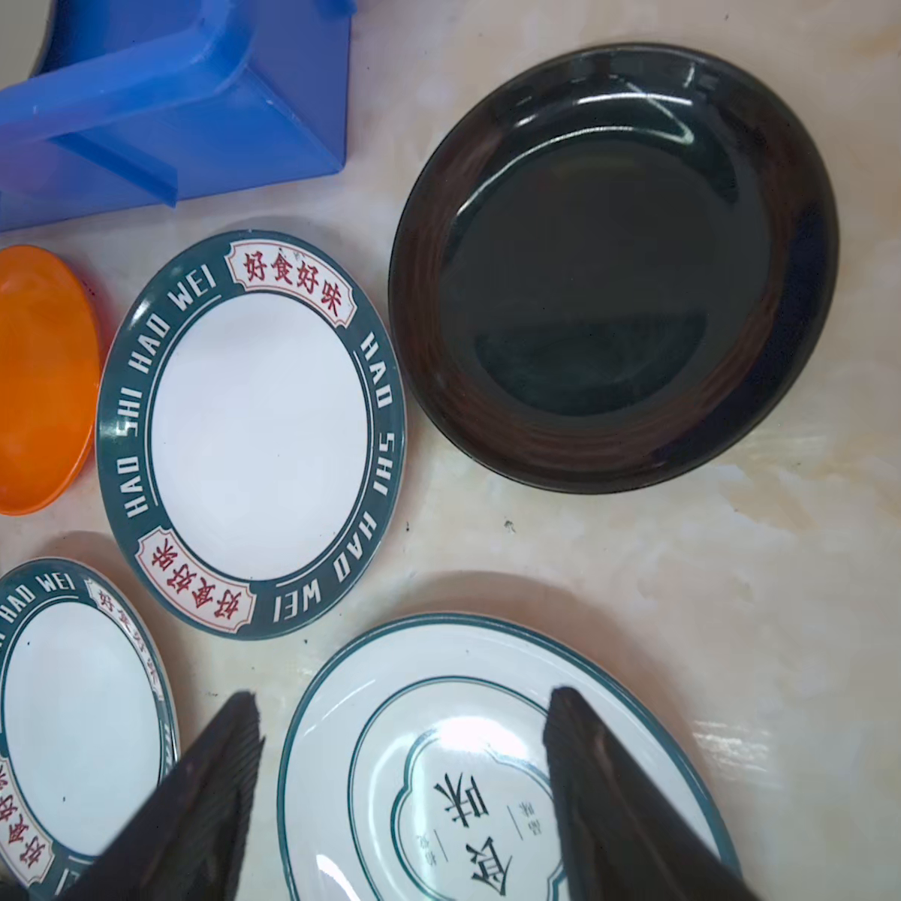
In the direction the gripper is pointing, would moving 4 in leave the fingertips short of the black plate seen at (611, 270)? Yep.
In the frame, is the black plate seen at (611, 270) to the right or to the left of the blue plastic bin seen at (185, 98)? right
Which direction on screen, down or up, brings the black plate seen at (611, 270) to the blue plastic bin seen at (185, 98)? up
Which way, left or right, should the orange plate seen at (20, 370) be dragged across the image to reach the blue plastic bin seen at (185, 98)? right
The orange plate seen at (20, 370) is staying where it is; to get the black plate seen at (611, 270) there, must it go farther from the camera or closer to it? farther
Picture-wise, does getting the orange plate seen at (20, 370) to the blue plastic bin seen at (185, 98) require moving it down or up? up
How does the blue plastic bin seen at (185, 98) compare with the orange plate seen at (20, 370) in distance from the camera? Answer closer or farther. closer
